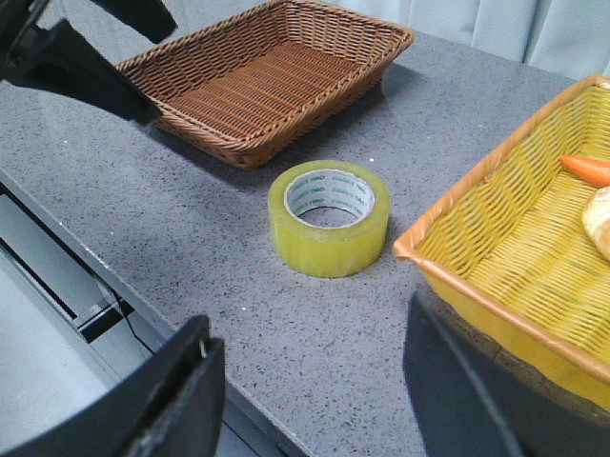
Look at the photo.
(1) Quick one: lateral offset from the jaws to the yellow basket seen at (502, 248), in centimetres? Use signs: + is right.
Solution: 17.5
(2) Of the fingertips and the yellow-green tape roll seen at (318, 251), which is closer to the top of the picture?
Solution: The yellow-green tape roll seen at (318, 251).
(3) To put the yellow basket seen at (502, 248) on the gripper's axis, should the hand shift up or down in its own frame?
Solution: down
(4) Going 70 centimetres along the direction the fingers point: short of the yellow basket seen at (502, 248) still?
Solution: No.
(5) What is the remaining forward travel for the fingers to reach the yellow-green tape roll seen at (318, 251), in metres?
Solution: 0.262
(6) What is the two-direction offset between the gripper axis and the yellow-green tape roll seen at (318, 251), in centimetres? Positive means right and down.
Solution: (0.9, 9.5)
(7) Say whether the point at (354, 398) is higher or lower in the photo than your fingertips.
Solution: Lower.
